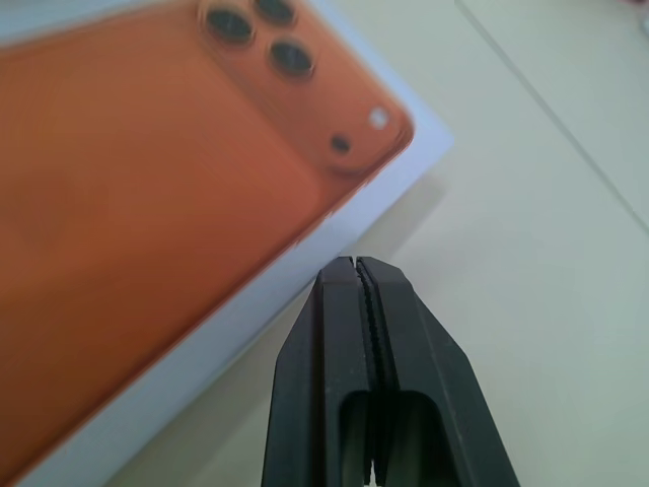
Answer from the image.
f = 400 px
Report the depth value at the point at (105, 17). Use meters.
Around 0.108 m.
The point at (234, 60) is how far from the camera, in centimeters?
12.0 cm, roughly.
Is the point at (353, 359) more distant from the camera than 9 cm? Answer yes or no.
no
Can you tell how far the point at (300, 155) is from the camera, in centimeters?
Approximately 11.4 cm.
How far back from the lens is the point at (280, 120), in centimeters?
The point at (280, 120) sits about 11.7 cm away.
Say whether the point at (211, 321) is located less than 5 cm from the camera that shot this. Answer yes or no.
no
